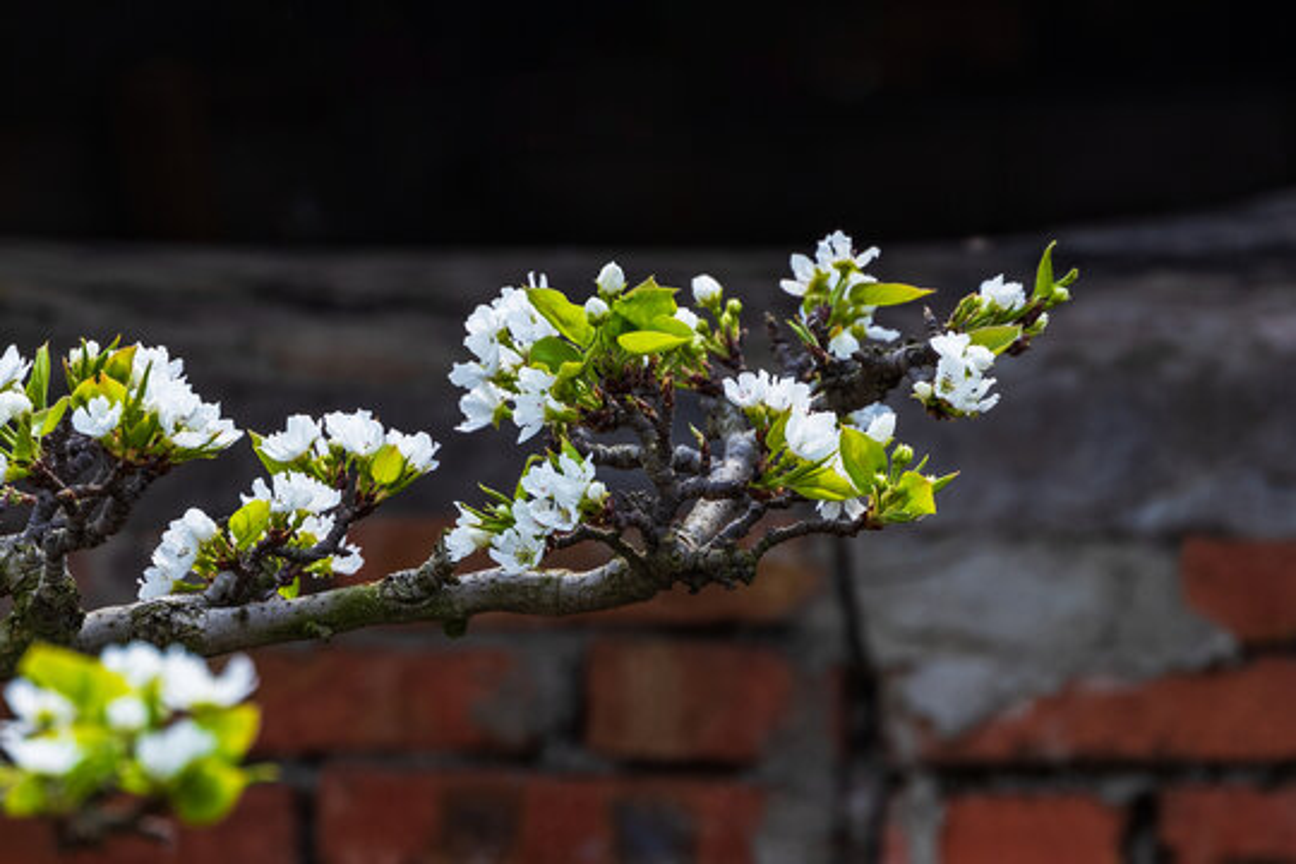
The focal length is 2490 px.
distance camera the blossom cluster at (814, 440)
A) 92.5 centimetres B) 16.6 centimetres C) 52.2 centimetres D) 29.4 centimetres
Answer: A)
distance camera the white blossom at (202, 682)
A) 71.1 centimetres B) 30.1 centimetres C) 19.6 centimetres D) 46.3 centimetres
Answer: A)
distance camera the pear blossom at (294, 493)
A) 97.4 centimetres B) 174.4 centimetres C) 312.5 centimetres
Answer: A)
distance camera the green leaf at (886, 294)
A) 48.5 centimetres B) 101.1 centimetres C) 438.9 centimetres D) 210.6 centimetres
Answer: B)
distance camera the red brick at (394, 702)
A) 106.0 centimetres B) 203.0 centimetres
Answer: B)
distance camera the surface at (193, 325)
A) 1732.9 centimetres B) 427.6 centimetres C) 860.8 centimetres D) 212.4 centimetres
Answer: D)
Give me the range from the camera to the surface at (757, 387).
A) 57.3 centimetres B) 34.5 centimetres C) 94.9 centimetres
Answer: C)
